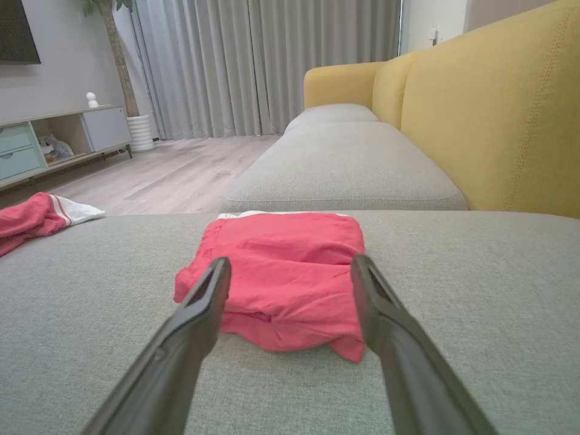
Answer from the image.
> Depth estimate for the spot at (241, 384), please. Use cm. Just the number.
19.7
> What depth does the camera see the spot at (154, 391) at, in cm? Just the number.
5.7
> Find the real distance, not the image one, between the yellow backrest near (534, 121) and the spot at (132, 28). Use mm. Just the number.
4167
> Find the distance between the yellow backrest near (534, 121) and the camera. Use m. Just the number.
0.507
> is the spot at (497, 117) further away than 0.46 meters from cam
Yes
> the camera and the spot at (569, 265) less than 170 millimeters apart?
No
